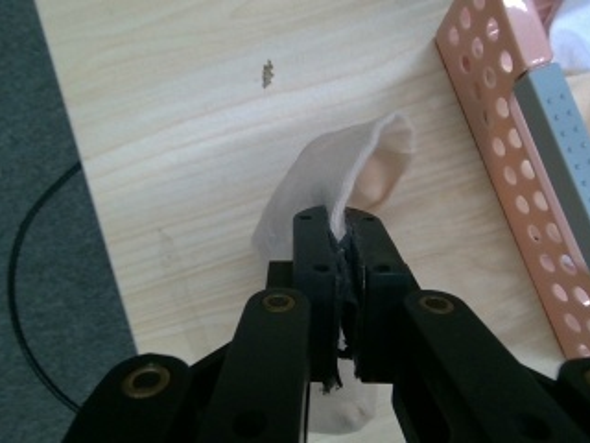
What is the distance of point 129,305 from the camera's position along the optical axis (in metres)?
0.212

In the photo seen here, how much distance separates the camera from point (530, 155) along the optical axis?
17.2cm

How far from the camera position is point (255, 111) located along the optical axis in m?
0.220

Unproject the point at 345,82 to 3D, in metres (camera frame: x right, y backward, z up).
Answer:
(0.028, -0.221, 0.077)

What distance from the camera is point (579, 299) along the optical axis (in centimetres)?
17.5

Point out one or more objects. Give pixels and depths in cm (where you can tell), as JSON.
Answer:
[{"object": "pale sock", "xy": [342, 181]}, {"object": "pink basket", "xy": [498, 102], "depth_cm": 17.9}]

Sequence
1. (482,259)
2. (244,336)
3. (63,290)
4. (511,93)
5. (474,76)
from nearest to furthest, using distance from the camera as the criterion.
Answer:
(244,336) → (511,93) → (474,76) → (482,259) → (63,290)

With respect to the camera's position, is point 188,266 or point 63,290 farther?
point 63,290

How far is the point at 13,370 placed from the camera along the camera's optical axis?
0.828m

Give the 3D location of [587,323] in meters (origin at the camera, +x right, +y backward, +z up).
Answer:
(0.130, -0.176, -0.046)

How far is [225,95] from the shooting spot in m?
0.221

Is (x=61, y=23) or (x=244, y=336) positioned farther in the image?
(x=61, y=23)

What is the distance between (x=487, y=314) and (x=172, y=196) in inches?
7.07

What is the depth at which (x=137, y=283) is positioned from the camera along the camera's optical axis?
21.3 centimetres

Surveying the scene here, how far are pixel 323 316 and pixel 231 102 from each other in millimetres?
166

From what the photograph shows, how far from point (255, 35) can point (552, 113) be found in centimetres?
15.7

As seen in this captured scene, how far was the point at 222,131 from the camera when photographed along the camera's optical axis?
21.9cm

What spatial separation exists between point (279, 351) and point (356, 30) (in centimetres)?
20.9
